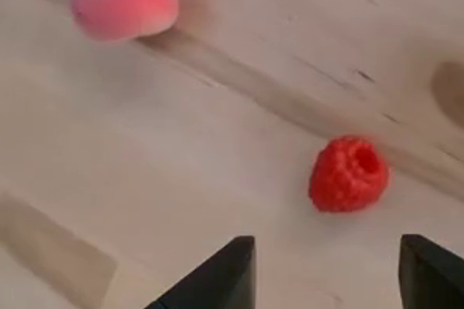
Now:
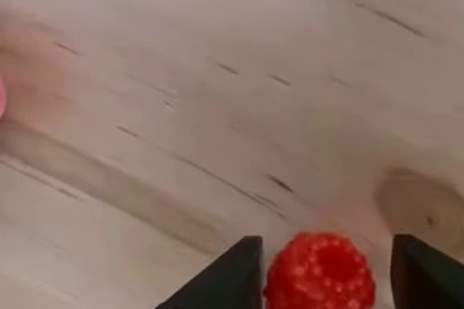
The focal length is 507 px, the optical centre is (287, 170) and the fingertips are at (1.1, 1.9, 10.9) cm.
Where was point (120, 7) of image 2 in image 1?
out of view
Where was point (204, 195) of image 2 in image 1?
[307, 84]
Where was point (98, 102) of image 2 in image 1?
[241, 17]
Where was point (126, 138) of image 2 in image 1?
[257, 42]
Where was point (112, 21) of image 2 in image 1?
out of view
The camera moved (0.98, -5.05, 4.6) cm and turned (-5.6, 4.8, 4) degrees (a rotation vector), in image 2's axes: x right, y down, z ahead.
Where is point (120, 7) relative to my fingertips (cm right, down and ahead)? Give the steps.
Match in image 1: out of view, so can't triangulate
Depth by eye: about 10.8 cm
Right of the camera = (x - centre x) * depth / focal length = (120 - 287) * 10.8 / 507 = -3.6 cm
Down from the camera = (y - centre y) * depth / focal length = (7 - 170) * 10.8 / 507 = -3.5 cm
Offset = (right, down, depth) - fingertips = (-3.6, -3.5, 10.8) - (1.1, 1.9, 10.9) = (-4.7, -5.4, -0.1) cm
Between the fingers? no
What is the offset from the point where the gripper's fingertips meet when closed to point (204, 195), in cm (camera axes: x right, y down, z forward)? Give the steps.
Match in image 1: (307, 84)
Lens distortion: small
Without the rotation = (307, 84) rotated by (5.6, -4.8, -4) degrees = (257, 32)
Parallax in y = 32 - 195 = -163 px
Pixels from centre = 32 - 170 = -138 px
Depth = (focal length * move down - pixels from centre * move ahead) / parallax = (507 * (-5.05) - (-138) * 4.6) / (-163) = (-2560.35 - (-634.8)) / (-163) = -1925.55 / (-163) = 11.8 cm
Right of the camera = (x - centre x) * depth / focal length = (204 - 287) * 11.8 / 507 = -1.9 cm
Down from the camera = (y - centre y) * depth / focal length = (195 - 170) * 11.8 / 507 = 0.6 cm
Offset = (right, down, depth) - fingertips = (-1.9, 0.6, 11.8) - (1.1, 1.9, 10.9) = (-3.0, -1.3, 0.9) cm
Between the fingers? maybe
